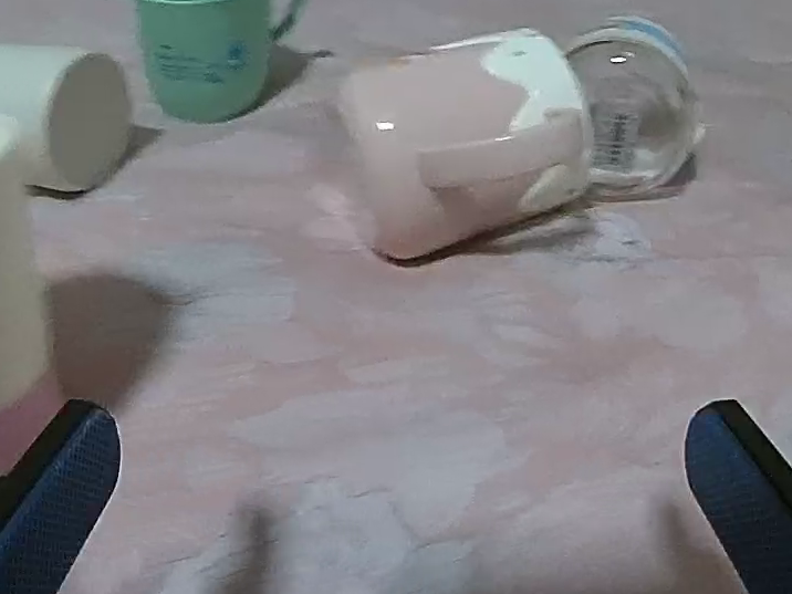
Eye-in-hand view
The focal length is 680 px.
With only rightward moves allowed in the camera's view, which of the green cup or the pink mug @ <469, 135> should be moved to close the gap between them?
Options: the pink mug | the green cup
the green cup
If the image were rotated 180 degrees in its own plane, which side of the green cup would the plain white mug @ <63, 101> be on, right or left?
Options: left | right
right
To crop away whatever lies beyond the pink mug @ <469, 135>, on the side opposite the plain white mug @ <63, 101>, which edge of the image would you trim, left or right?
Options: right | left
right
